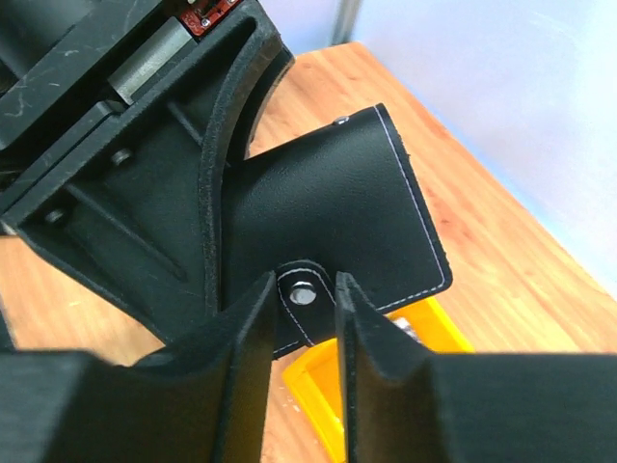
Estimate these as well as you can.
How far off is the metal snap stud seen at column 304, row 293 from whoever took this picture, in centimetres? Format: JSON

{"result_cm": 14.1}

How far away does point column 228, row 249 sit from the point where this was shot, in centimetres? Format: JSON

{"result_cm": 14.4}

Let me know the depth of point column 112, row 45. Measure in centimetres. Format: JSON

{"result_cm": 11.1}

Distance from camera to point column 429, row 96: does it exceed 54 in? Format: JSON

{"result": false}

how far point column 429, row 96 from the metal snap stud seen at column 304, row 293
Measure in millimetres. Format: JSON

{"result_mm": 703}

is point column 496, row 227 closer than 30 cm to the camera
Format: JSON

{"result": false}

